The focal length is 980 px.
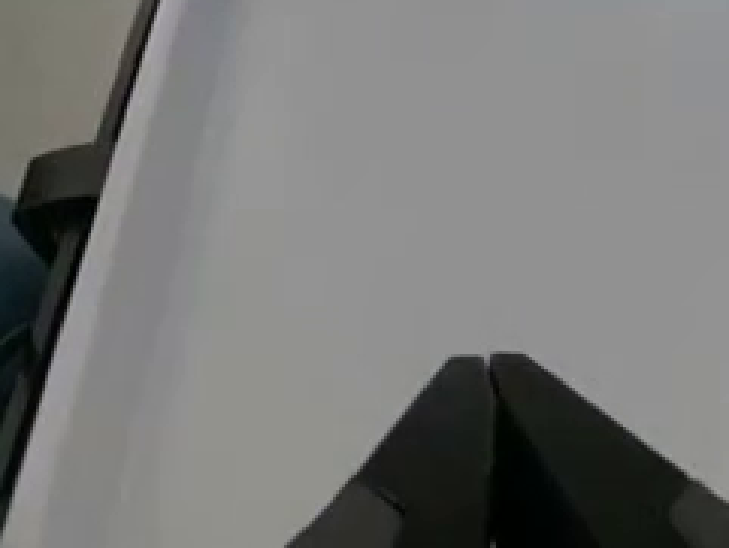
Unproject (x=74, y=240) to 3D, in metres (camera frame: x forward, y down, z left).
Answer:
(0.331, -0.011, 0.096)

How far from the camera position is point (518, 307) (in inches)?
11.54

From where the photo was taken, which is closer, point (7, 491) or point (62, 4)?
point (7, 491)

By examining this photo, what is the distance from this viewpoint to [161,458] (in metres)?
0.286

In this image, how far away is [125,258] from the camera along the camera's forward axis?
0.309 m

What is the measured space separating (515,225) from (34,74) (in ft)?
4.975

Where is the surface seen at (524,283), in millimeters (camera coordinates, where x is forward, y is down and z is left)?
(298, 3, -48)

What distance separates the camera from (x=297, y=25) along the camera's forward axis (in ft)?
1.267

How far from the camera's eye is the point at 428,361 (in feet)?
0.948

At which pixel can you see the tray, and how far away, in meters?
(624, 131), 0.325 meters

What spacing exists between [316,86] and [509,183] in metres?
0.088

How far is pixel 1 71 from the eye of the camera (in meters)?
1.680

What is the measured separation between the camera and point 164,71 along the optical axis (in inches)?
13.71

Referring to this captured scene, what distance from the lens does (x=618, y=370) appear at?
27.5 cm

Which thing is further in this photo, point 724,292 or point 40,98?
point 40,98

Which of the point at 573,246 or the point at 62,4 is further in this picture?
the point at 62,4

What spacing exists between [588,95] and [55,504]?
21.3 cm

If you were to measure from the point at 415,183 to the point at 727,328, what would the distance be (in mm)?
109
